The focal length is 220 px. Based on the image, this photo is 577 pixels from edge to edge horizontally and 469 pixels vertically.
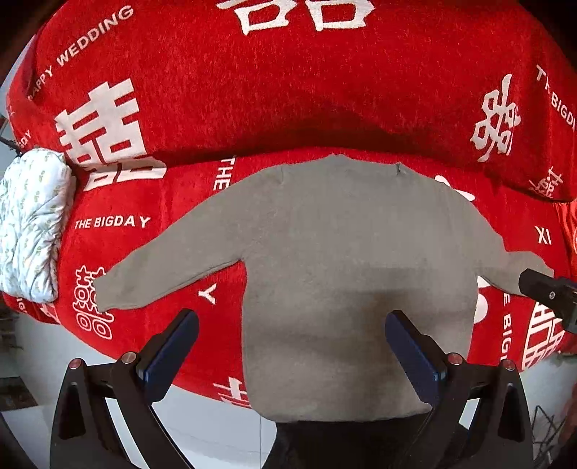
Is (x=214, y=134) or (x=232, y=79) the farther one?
(x=214, y=134)

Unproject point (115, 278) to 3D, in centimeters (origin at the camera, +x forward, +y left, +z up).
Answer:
(36.7, 37.7, -7.1)

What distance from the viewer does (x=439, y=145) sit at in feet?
1.065

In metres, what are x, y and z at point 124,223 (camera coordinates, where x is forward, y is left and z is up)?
(0.409, 0.382, 0.050)

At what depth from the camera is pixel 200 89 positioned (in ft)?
0.940

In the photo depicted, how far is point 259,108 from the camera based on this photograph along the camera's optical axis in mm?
311

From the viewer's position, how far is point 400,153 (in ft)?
1.253

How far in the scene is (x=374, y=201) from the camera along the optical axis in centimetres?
36.6

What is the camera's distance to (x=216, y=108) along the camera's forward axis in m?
0.316

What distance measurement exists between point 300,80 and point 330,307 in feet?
1.127

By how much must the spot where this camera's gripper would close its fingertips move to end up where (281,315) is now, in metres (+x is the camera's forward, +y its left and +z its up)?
(0.191, 0.013, -0.069)

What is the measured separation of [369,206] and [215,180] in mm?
298

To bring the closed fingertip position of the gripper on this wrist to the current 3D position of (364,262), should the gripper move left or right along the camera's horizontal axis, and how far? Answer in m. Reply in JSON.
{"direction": "right", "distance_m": 0.115}

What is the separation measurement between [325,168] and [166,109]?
33.1 cm

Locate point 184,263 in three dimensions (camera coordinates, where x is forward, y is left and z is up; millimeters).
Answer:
(360, 186, -33)

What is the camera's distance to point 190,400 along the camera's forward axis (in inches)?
27.39

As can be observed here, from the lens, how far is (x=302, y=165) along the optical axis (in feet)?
1.303

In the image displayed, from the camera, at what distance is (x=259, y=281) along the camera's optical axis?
1.104 feet

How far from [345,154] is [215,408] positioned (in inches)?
38.26

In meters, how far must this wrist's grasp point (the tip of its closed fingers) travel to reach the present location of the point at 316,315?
0.203

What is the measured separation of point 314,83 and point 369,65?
8.9 centimetres

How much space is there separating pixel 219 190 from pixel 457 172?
1.697ft

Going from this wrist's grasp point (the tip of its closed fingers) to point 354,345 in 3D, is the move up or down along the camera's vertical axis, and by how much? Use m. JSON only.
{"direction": "down", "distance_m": 0.115}

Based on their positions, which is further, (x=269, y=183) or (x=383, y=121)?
(x=269, y=183)

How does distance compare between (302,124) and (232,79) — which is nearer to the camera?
(232,79)
